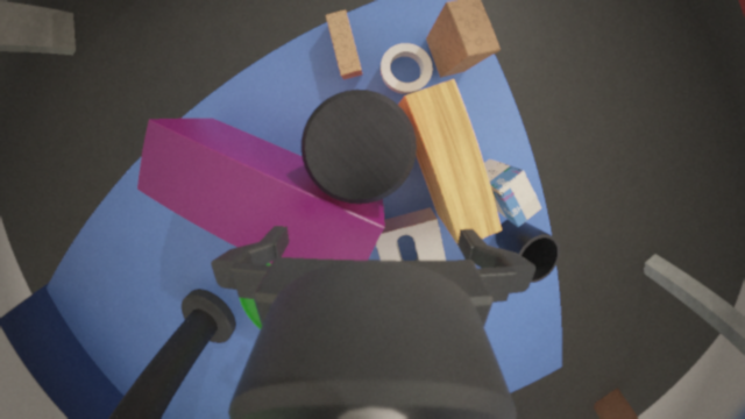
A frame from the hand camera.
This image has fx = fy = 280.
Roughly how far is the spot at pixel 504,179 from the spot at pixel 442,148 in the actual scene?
0.068 meters
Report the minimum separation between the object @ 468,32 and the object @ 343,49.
0.071 meters
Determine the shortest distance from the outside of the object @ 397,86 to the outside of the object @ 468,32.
0.008 meters
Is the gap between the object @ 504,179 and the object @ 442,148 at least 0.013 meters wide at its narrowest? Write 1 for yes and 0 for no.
0
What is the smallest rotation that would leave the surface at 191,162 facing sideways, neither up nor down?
90 degrees
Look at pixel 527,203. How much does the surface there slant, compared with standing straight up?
90 degrees
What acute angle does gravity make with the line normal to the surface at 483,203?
0 degrees
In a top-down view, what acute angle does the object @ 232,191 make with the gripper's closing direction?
24 degrees
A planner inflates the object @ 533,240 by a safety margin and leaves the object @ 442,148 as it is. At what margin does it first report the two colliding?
0.044 meters
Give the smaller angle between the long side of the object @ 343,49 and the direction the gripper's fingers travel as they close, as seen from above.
76 degrees
